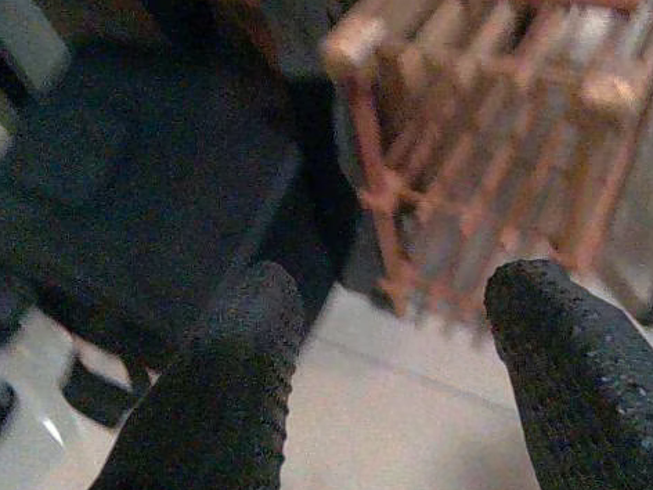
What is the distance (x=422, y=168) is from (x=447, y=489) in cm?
37.3

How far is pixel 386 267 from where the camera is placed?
72.7cm

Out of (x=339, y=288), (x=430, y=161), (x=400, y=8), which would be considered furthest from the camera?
(x=339, y=288)

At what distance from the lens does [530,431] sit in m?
0.079

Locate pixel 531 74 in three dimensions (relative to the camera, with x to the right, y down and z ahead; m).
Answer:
(0.158, -0.132, 0.427)

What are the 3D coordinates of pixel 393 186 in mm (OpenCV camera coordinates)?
(69, -61, 579)

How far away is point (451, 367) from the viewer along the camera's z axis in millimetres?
727

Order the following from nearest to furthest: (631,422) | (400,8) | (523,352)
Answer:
(631,422) → (523,352) → (400,8)

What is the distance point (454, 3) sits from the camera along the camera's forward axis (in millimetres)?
447

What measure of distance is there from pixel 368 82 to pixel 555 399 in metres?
0.421

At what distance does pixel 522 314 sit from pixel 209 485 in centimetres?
5.1

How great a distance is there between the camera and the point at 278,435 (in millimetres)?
83

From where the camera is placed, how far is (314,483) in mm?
695

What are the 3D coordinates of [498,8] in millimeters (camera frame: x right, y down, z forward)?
(139, -190, 447)

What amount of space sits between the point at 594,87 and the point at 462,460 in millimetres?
461

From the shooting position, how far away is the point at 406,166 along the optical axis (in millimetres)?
613

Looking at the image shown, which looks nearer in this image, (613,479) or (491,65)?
(613,479)

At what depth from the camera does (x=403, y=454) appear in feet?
2.254

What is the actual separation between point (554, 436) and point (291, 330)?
0.040m

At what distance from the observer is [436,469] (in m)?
0.668

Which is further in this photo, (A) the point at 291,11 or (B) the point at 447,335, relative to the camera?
(B) the point at 447,335

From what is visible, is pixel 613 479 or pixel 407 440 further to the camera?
pixel 407 440

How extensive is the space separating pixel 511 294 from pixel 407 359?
2.217ft
